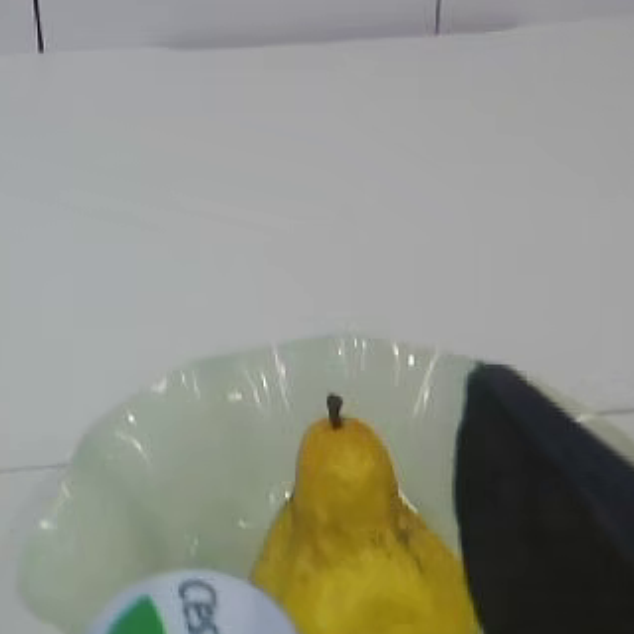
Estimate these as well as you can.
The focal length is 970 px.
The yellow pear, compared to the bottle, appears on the right side in the image.
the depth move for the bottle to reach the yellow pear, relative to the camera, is farther
